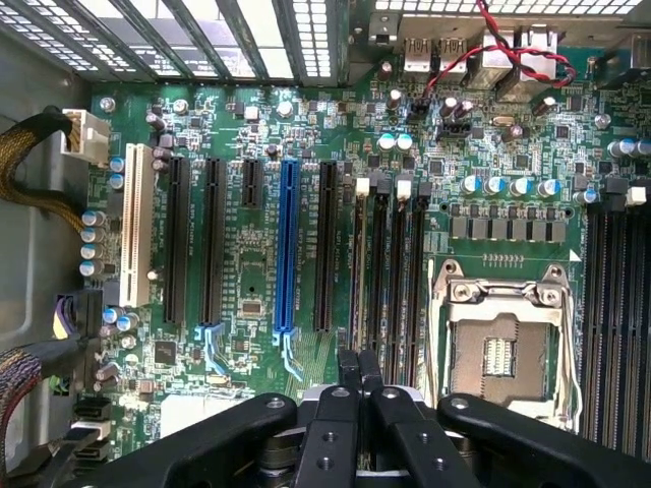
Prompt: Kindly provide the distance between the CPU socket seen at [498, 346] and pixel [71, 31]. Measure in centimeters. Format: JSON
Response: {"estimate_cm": 25.1}

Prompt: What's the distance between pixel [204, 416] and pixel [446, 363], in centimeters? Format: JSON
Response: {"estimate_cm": 13.2}

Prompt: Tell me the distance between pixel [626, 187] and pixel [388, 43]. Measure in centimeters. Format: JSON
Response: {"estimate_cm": 14.5}

